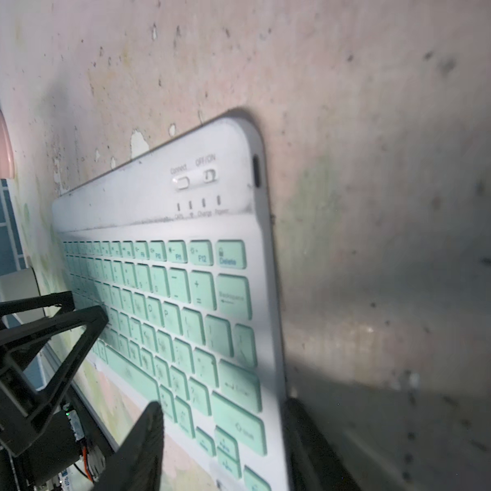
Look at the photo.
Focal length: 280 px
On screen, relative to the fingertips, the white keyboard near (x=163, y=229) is higher.
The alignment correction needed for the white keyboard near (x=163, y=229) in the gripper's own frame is 2.4 centimeters to the left and 4.2 centimeters up.
